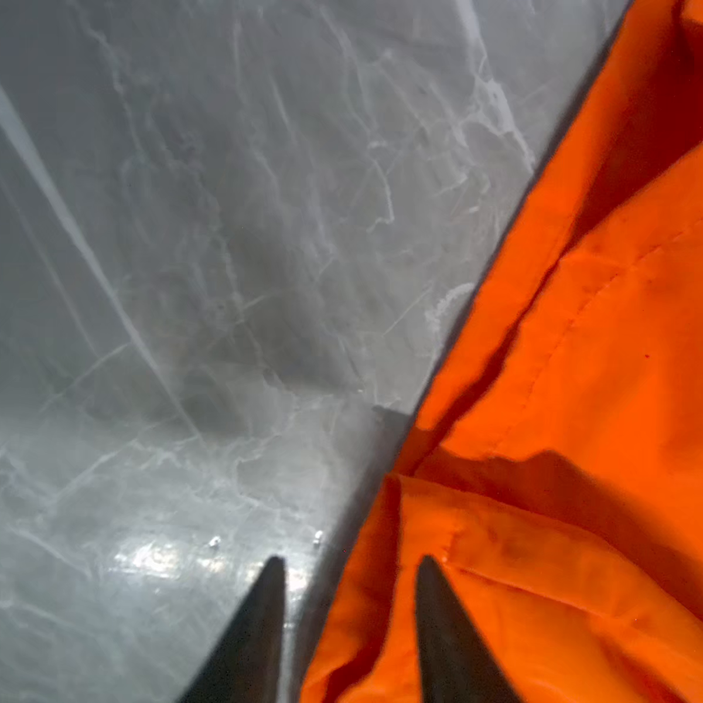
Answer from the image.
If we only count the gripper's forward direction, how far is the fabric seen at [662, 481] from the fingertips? That'd be 0.064 m.
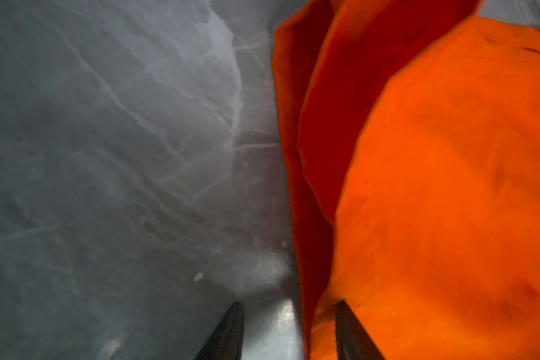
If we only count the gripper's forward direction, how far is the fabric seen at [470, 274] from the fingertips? That'd be 0.035 m.
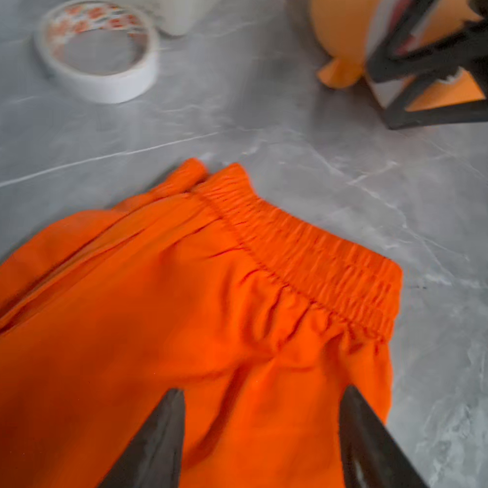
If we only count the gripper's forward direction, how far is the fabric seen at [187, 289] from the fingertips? That'd be 0.107 m.
